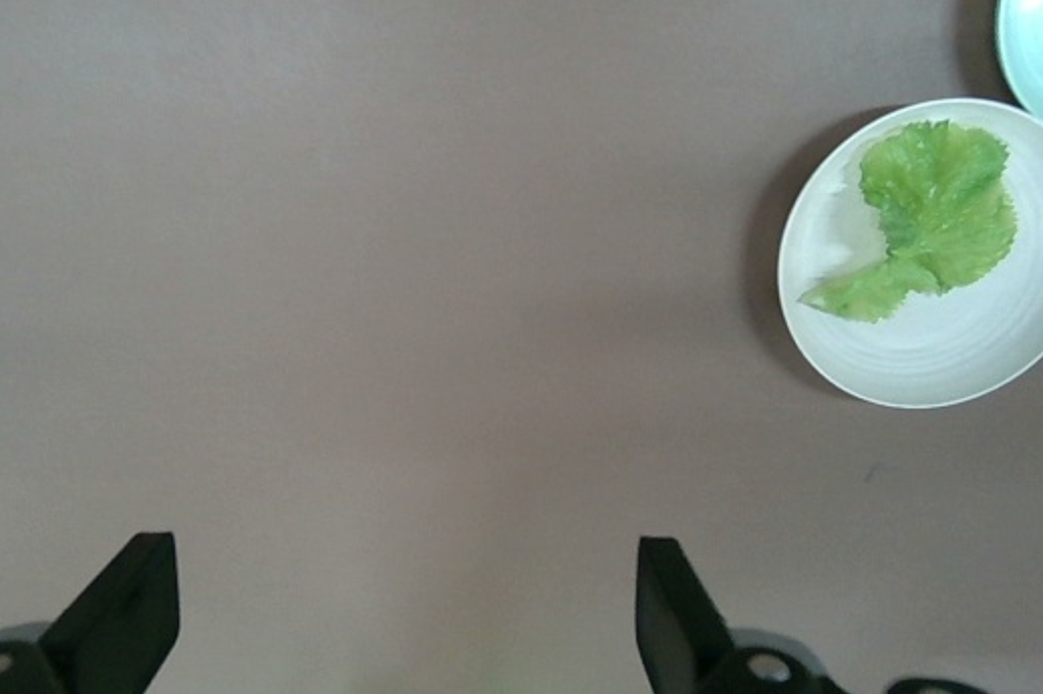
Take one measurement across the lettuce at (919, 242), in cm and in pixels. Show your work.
Real size ≈ 14.3 cm
Endpoints: (887, 317), (969, 127)
Size in the image = √((969 - 887)² + (317 - 127)²) = 207 px
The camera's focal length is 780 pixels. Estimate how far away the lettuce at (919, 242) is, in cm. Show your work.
Distance from the camera = focal length × real size / size in the image = 780 × 14.3 / 207 = 53.9 cm
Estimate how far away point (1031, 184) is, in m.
0.546
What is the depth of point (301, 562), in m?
0.650
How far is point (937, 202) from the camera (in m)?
0.549
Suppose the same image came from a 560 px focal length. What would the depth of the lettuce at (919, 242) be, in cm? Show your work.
Distance from the camera = focal length × real size / size in the image = 560 × 14.3 / 207 = 38.7 cm
